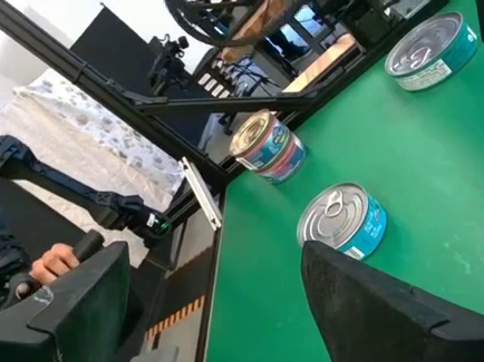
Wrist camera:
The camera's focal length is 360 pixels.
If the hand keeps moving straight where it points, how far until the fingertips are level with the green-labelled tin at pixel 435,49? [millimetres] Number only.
322
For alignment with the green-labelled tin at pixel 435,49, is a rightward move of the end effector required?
yes
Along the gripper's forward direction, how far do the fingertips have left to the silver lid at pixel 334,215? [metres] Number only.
0.240
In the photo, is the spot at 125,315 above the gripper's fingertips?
no
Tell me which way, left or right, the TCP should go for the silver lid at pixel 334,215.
right
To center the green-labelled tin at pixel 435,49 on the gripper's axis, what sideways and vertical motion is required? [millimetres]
right by 253; up by 70
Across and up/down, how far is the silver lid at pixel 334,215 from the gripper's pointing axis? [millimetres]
right by 135; down by 89
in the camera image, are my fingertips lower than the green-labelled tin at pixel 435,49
yes
